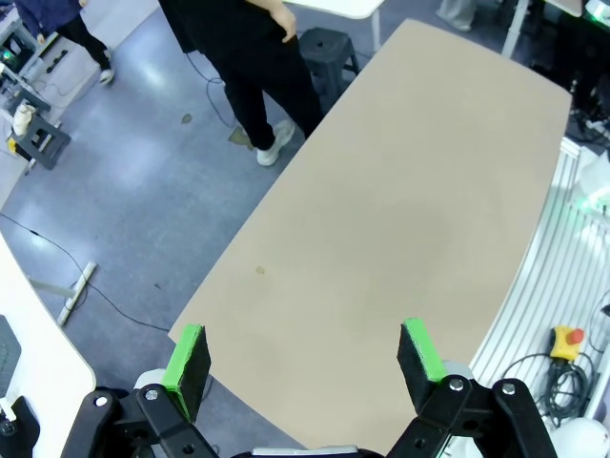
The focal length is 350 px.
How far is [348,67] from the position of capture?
186.0 cm

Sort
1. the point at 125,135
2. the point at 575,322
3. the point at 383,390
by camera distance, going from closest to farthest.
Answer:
the point at 383,390
the point at 575,322
the point at 125,135

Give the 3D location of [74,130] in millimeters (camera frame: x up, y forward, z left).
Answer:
(912, 2446, 1989)

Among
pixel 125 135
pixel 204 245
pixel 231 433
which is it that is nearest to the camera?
pixel 231 433

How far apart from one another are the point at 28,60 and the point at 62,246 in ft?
10.85

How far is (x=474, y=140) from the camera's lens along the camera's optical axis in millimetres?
783

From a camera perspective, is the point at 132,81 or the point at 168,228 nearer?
the point at 168,228

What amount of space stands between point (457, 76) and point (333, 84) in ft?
3.07

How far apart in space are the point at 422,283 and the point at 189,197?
5.203ft

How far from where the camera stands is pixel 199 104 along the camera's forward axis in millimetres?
2181

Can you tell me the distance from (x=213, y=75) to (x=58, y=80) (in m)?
2.24

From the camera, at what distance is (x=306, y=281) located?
0.75 meters

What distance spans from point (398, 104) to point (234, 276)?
1.994 ft

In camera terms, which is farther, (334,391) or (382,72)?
(382,72)

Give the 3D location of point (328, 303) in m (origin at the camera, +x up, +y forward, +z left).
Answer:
(-0.145, 0.723, -0.052)

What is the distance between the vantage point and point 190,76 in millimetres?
2307

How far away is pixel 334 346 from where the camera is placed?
0.69m

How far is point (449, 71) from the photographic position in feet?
2.84

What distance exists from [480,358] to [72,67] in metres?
4.26

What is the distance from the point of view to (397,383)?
644 millimetres

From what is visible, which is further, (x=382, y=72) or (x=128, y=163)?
(x=128, y=163)

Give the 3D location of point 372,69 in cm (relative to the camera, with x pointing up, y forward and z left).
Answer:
(48.1, 91.1, -19.8)

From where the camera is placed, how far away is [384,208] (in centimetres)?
76.9
